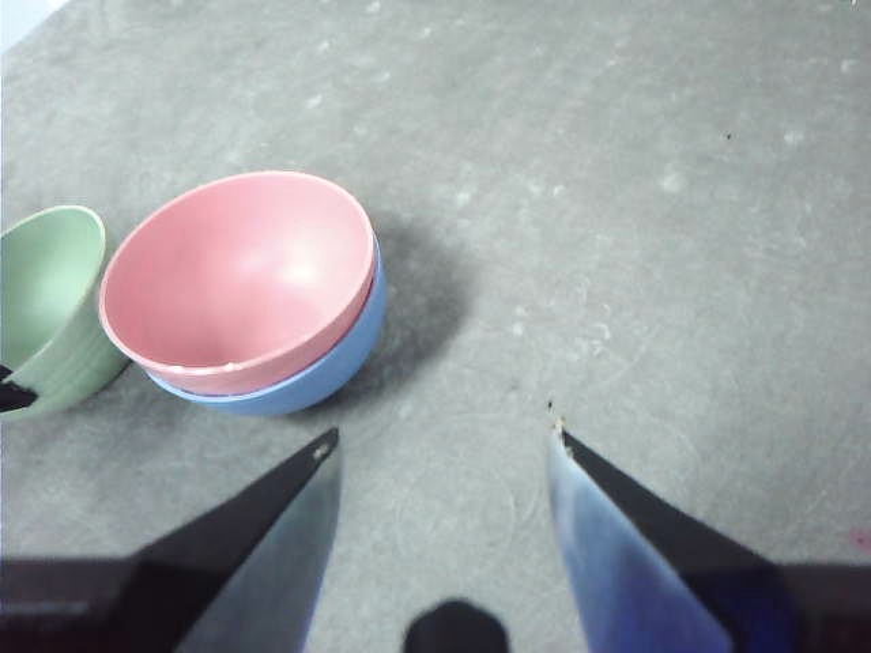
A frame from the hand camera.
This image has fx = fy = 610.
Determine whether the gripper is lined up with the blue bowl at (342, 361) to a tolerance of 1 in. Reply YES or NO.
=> NO
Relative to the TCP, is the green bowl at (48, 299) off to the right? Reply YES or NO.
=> NO
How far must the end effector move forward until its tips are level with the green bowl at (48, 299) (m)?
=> 0.323 m
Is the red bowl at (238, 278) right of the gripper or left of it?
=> Left
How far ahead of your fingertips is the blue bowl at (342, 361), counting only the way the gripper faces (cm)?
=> 17.6 cm
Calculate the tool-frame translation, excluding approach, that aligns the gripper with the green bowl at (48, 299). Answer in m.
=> 0.298 m to the left, then 0.078 m down
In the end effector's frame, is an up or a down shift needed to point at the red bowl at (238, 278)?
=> Down
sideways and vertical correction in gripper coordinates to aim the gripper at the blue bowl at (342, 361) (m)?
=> 0.054 m to the left, then 0.061 m down
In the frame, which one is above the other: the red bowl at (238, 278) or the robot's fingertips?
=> The red bowl at (238, 278)
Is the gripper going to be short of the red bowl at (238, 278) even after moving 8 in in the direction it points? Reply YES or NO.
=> YES
